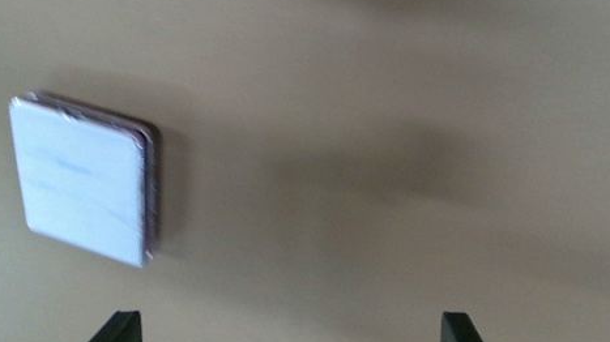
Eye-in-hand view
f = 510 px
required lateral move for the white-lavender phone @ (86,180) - left
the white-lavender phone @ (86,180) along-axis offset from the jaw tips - 105 millimeters
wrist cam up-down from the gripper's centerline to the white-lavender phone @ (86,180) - 27 millimeters up
